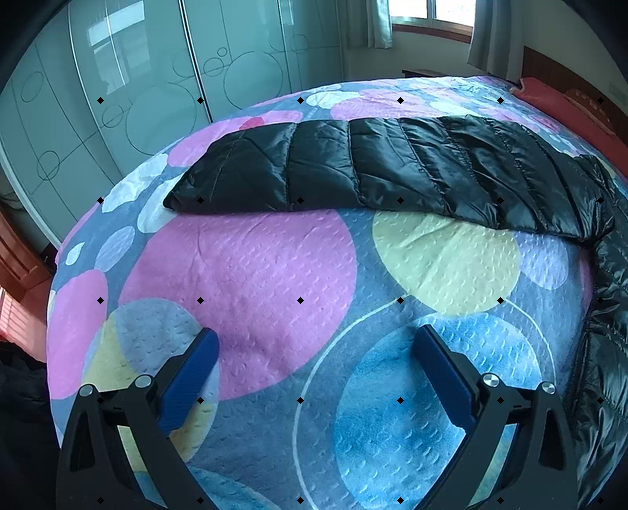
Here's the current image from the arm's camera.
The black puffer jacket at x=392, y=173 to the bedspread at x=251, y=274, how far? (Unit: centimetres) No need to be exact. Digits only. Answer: 11
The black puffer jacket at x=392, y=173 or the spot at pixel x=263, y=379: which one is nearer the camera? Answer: spot at pixel x=263, y=379
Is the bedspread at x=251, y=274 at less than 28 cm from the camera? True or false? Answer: true
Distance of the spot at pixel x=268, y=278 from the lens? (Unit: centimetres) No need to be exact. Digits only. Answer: 13
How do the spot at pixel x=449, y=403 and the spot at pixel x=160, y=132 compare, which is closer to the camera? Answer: spot at pixel x=449, y=403
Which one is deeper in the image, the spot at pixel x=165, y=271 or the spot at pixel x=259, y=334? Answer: spot at pixel x=165, y=271
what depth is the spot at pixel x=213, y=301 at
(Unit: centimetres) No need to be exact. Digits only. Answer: 12
